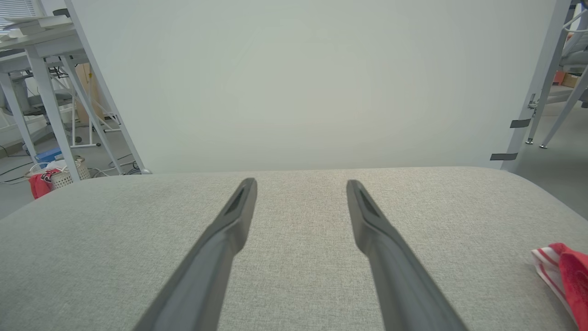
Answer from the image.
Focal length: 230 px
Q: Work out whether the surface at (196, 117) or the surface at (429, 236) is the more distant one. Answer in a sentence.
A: Of the surface at (196, 117) and the surface at (429, 236), the camera is farther from the surface at (196, 117).
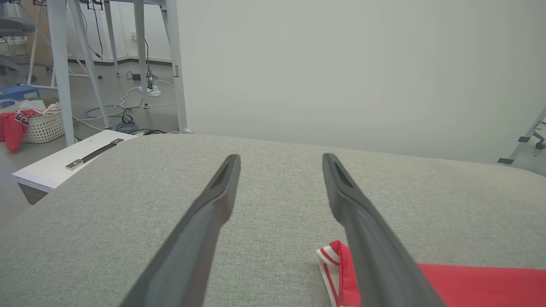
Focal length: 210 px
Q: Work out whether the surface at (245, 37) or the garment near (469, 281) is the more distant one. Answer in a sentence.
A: Of the surface at (245, 37) and the garment near (469, 281), the camera is farther from the surface at (245, 37).
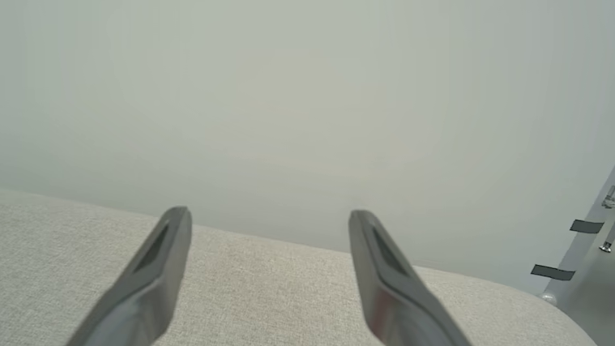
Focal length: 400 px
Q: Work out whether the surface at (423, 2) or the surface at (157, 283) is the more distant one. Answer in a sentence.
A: Of the surface at (423, 2) and the surface at (157, 283), the camera is farther from the surface at (423, 2).
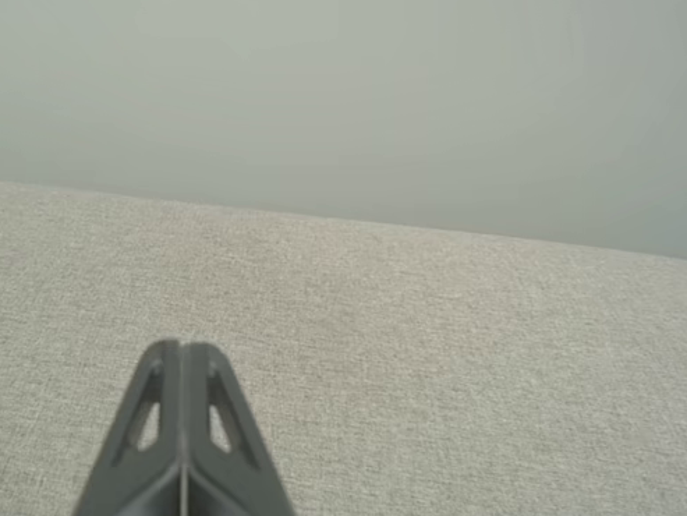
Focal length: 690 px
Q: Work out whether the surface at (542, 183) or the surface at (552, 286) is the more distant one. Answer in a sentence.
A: Of the surface at (542, 183) and the surface at (552, 286), the camera is farther from the surface at (542, 183).
